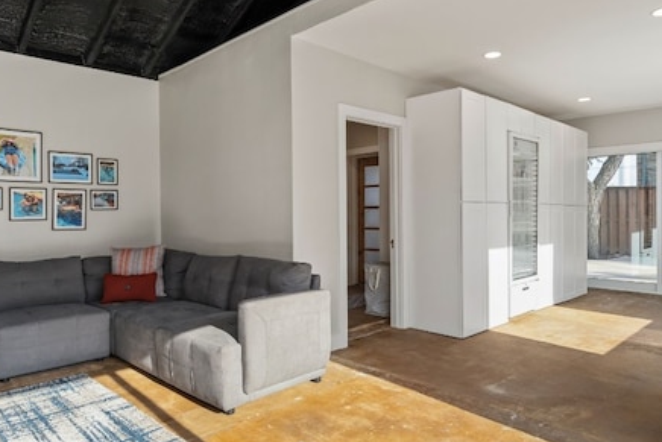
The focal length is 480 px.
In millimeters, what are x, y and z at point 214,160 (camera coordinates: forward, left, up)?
(4842, 1171, 612)

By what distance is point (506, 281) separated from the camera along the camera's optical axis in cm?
527

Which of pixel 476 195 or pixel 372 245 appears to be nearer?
pixel 476 195

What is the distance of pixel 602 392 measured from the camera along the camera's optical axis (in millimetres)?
3328

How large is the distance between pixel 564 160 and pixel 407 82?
9.04ft

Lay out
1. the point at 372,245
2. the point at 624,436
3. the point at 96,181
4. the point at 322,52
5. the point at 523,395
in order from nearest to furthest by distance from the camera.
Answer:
the point at 624,436 → the point at 523,395 → the point at 322,52 → the point at 96,181 → the point at 372,245

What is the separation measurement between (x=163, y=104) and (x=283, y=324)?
347 cm

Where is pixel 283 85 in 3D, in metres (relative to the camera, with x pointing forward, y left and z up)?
(4.10, 0.41, 1.15)

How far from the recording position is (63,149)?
15.9ft

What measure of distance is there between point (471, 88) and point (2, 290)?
17.3 ft

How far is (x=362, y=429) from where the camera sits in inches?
109

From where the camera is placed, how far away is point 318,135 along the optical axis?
4.23 meters

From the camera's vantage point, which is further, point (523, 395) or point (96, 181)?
point (96, 181)

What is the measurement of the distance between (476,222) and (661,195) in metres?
3.95

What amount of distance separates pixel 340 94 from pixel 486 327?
2.72 m

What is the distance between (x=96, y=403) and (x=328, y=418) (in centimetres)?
152

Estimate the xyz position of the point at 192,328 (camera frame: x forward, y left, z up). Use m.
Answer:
(3.33, 0.96, -0.74)

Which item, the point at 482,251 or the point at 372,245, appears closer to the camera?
the point at 482,251

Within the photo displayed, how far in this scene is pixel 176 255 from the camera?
15.4ft

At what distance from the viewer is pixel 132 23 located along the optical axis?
4.62 metres

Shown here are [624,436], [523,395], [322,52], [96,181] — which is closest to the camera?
[624,436]

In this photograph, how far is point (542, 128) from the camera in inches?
237

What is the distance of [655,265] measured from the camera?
7.14 metres
